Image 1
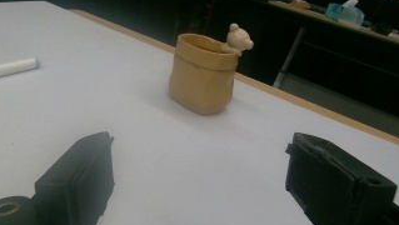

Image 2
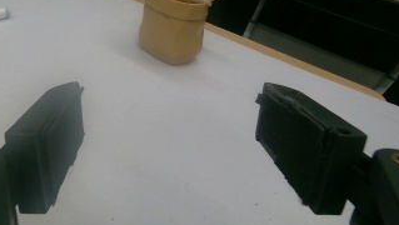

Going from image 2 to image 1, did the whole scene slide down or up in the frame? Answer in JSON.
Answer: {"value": "down"}
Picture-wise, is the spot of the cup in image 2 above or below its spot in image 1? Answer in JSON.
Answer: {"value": "above"}
